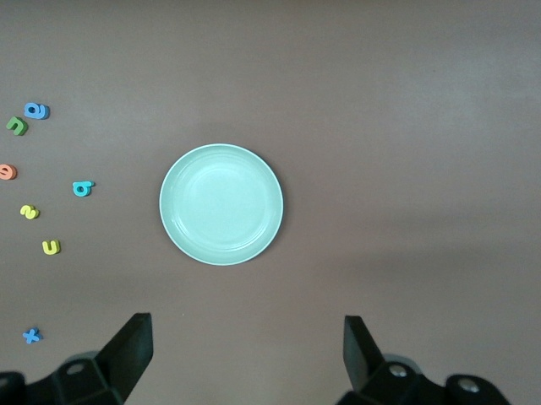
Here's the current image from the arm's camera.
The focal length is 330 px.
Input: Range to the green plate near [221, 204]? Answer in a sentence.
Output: The green plate near [221, 204] has a depth from the camera of 21.4 inches.
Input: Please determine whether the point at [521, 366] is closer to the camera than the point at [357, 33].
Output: No.
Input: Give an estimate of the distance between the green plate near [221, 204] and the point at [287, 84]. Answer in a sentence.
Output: The vector from the green plate near [221, 204] to the point at [287, 84] has a length of 8.7 inches.
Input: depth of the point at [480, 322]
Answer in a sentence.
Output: From the viewpoint of this photo, the point at [480, 322] is 22.7 inches away.
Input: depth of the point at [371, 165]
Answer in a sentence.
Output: Seen from the camera, the point at [371, 165] lies at a depth of 21.1 inches.
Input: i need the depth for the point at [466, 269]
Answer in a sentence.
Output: The z-distance from the camera to the point at [466, 269] is 22.1 inches.
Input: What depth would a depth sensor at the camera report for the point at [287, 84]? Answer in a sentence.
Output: The camera is separated from the point at [287, 84] by 20.4 inches.
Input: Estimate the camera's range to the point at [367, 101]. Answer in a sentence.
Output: The point at [367, 101] appears at a camera distance of 20.5 inches.
